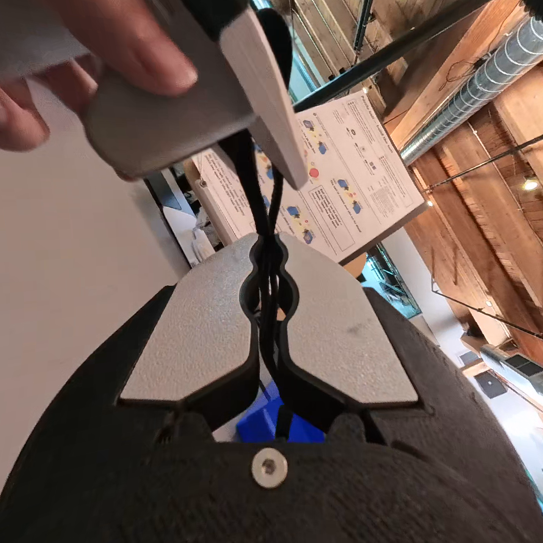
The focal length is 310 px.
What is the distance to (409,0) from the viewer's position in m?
3.67

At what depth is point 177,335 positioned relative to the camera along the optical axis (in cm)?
7.9

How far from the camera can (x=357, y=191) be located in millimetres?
598

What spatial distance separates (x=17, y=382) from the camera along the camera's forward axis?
0.658 feet

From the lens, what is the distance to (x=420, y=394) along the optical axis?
0.07 m

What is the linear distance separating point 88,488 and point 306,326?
0.05 meters

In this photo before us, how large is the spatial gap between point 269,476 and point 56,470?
0.04 meters

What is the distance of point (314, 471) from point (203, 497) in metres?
0.02

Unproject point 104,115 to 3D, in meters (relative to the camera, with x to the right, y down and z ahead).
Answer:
(-0.047, -0.044, 0.082)

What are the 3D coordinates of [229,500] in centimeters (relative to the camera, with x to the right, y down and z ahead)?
(-0.6, 3.4, 4.8)

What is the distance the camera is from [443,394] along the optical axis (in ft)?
0.22

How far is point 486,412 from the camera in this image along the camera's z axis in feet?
0.21

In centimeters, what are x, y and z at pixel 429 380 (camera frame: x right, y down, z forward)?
(3.5, 2.4, 7.0)

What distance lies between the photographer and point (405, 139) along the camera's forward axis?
4611 millimetres

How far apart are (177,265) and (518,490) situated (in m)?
0.49

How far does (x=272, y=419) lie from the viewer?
1.417ft

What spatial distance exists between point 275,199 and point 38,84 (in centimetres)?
45.6

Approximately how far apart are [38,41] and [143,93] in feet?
0.13
